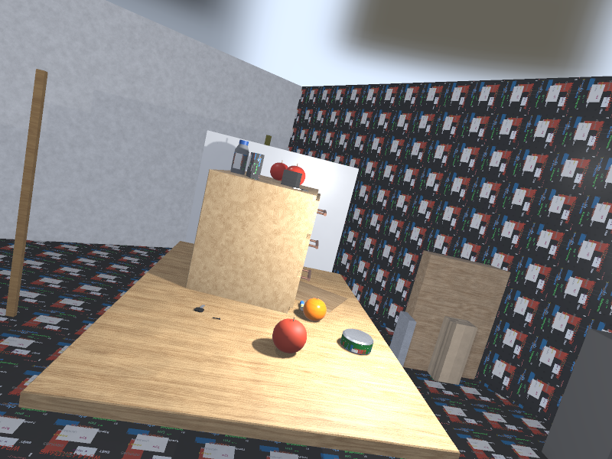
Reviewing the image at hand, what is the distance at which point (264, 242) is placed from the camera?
1.077m

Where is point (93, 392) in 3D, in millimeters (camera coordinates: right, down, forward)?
(-342, 262, 595)

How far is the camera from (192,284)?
3.628 ft

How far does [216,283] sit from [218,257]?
8.0 centimetres

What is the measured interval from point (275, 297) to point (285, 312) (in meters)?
0.053

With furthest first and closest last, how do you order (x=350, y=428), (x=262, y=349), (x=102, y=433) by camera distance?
(x=102, y=433)
(x=262, y=349)
(x=350, y=428)

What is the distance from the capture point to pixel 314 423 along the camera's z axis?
65.1 centimetres

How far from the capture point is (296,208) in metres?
1.059

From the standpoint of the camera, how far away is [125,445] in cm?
163.2

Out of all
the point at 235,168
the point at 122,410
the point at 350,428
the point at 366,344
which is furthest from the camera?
the point at 235,168

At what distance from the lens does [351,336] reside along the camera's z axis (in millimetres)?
966

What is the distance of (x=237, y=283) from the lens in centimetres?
109.9

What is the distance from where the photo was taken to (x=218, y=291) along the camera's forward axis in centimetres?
110.5

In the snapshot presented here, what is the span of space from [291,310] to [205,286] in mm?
269

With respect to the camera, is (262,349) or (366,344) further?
(366,344)

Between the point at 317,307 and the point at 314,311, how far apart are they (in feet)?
0.046

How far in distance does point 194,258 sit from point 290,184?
0.376m

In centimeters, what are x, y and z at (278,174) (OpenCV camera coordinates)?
(-10.3, -21.1, 140.4)

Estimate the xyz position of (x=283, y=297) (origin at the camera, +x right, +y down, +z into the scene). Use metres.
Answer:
(-0.067, 0.204, 1.099)

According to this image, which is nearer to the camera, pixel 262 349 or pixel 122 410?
pixel 122 410

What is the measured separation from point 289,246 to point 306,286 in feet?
1.236

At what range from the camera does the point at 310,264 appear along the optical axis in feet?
6.299

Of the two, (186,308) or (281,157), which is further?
(281,157)
